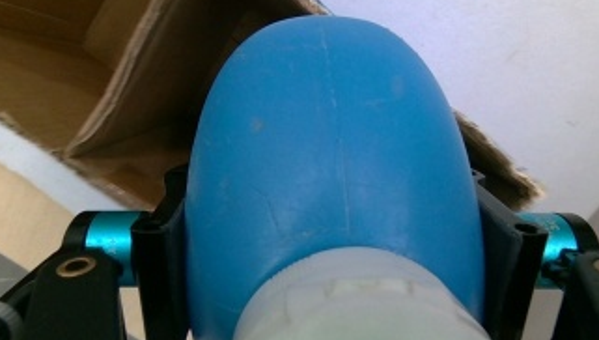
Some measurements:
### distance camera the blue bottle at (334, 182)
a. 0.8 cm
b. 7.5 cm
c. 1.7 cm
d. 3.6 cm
b

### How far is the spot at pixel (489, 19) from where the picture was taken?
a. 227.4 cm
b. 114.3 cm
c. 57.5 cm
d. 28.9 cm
d

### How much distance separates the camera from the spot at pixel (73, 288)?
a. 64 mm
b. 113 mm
a

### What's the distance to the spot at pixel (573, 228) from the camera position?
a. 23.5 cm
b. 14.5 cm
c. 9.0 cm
c

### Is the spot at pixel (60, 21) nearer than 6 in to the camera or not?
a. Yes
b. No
b

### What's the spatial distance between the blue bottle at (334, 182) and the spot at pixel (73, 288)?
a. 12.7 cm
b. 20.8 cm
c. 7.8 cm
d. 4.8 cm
d

